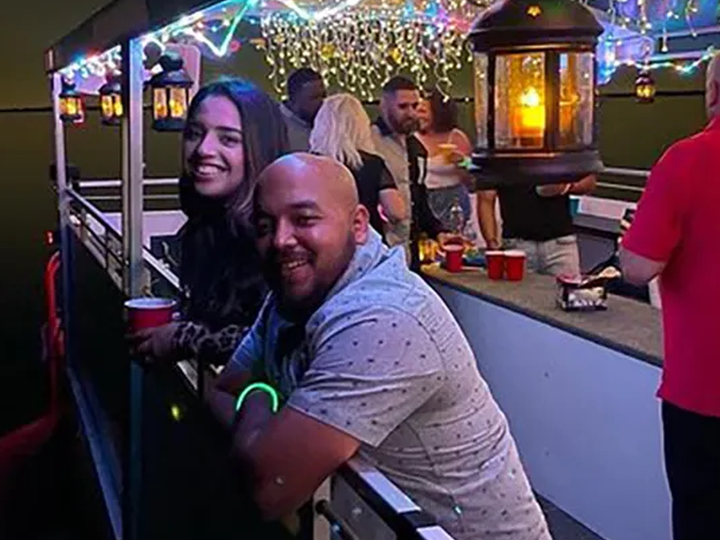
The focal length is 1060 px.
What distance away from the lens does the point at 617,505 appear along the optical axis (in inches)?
127

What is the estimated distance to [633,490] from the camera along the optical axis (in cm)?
316

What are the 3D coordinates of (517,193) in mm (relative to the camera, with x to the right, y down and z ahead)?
(659, -322, 4427)

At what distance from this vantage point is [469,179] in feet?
14.9

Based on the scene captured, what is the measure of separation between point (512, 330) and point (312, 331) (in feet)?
7.08

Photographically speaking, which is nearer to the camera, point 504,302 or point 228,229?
point 228,229

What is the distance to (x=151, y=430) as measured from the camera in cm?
341

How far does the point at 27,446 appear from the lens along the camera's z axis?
363 inches

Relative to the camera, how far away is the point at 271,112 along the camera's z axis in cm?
262

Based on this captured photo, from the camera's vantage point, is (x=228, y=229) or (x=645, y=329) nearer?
(x=228, y=229)

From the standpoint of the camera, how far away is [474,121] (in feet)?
6.66

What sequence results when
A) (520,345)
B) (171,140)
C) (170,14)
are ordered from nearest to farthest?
1. (170,14)
2. (520,345)
3. (171,140)

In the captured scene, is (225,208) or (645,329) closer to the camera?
(225,208)

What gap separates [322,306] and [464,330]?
7.90ft

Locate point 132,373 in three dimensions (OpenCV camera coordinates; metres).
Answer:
(-0.79, 0.36, 3.68)

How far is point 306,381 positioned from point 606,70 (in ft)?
26.8

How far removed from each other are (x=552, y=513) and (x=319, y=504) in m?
1.98

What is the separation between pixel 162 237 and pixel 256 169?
18.4ft

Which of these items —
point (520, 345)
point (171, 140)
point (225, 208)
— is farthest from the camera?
point (171, 140)

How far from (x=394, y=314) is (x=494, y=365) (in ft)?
7.77

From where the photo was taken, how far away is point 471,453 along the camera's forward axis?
1.71 metres

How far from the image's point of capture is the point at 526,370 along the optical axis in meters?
3.72

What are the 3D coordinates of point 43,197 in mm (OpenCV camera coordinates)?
(-8415, -1934, 27934)
